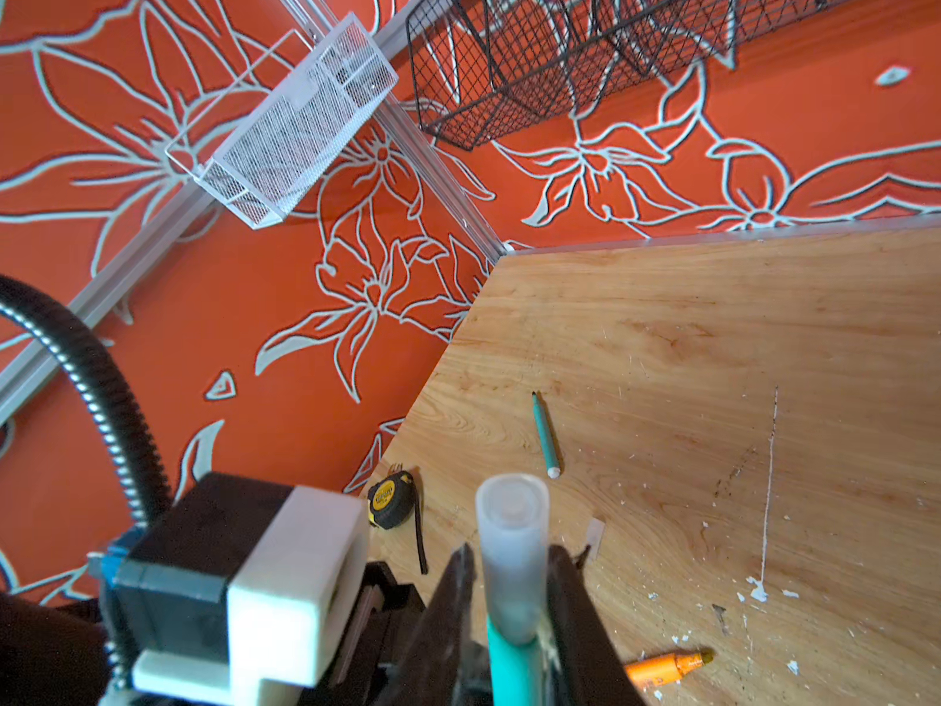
Which direction in the camera image, left or right, would you advise sending the gripper so it ends up farther from the orange pen near (660, 670)?
left
If the picture were rotated 270 degrees clockwise, would the orange pen near (660, 670) appear above or below the pen cap near (511, 496)?
above
With pixel rows counted downward from the top edge, which has the larger row number, the teal pen near (539, 408) or the orange pen near (660, 670)?
the orange pen
